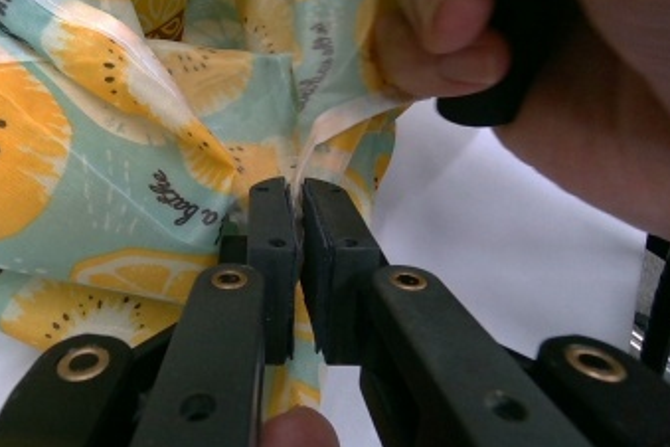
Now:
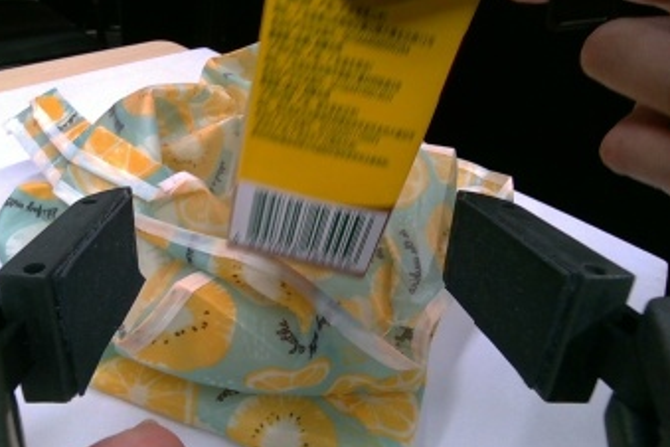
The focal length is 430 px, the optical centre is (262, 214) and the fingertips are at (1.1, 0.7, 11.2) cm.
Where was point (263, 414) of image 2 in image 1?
[74, 298]
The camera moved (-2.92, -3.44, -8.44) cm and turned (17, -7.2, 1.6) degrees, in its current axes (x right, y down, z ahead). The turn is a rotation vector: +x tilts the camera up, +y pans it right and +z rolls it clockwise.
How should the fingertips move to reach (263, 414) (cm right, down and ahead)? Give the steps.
Match in image 1: (74, 298)
Lens distortion: small
Corrected for the turn = (74, 298) rotated by (-17, 7.2, -1.6) degrees = (123, 440)
Parallax in x = 123 − 263 = -140 px
Pixels from centre = 123 − 262 = -139 px
Depth = (focal length × move right − pixels from centre × move ahead) / parallax = (430 × (-2.92) − (-139) × (-8.44)) / (-140) = (-1255.6 − 1173.16) / (-140) = -2428.76 / (-140) = 17.3 cm
Right of the camera = (x − centre x) × depth / focal length = (263 − 262) × 17.3 / 430 = 0.0 cm
Down from the camera = (y − centre y) × depth / focal length = (414 − 214) × 17.3 / 430 = 8.0 cm
Offset = (right, down, depth) − fingertips = (0.0, 8.0, 17.3) − (1.1, 0.7, 11.2) = (-1.1, 7.3, 6.1) cm
Is that point where the fingertips would close? no
